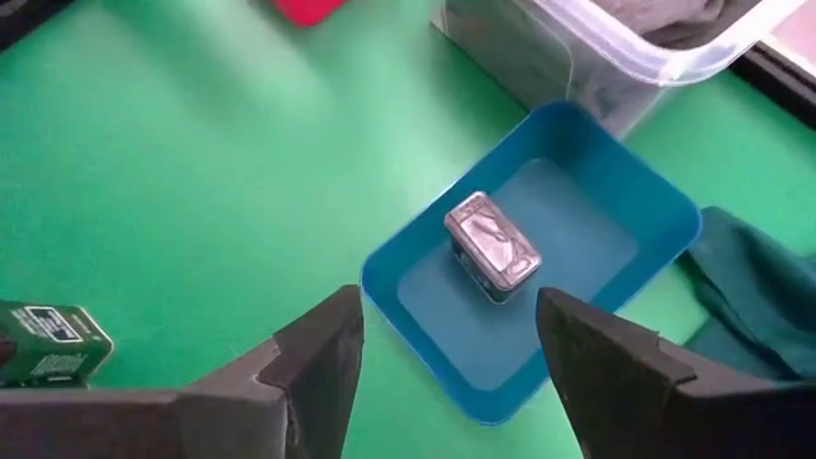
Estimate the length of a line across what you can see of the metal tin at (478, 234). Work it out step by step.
Real size ≈ 5.9 cm
Edges: (453, 207), (522, 283)
Size in pixels = √((522 − 453)² + (283 − 207)²) = 103 px
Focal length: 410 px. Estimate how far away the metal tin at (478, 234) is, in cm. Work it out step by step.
Distance from the camera = focal length × real size ÷ size in pixels = 410 × 5.9 ÷ 103 = 23.5 cm
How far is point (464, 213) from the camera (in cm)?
24.4
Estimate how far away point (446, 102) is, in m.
0.363
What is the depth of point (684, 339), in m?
0.284
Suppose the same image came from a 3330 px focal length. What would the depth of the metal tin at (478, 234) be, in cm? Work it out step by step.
Distance from the camera = focal length × real size ÷ size in pixels = 3330 × 5.9 ÷ 103 = 190.7 cm
